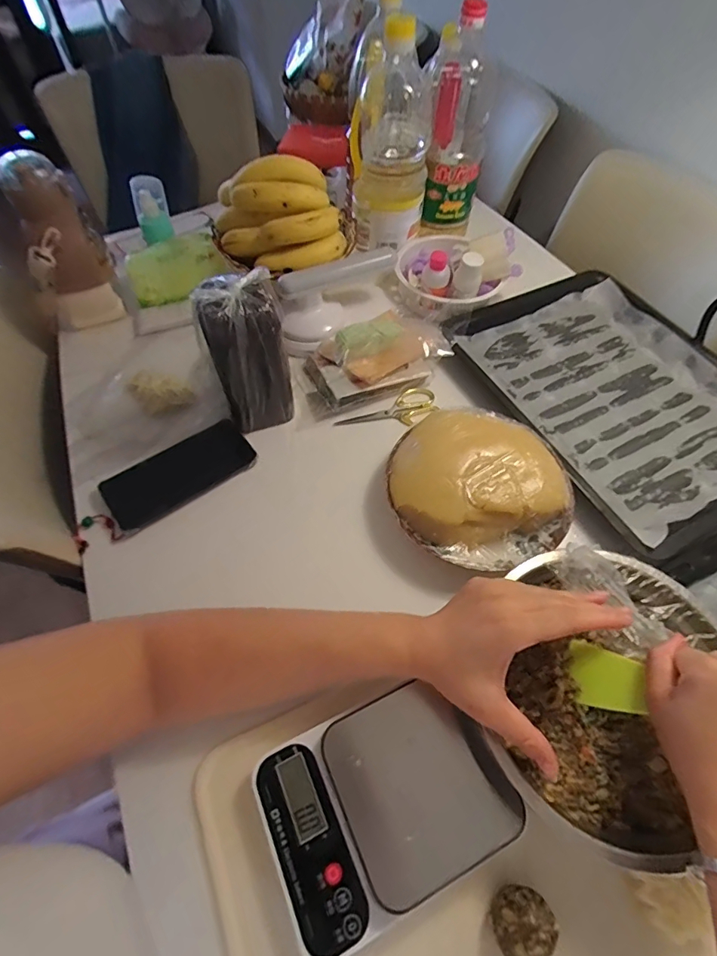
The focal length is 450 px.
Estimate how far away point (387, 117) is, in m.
0.568
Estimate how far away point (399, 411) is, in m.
0.563
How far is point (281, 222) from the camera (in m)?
0.559
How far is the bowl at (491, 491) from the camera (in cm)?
47.7
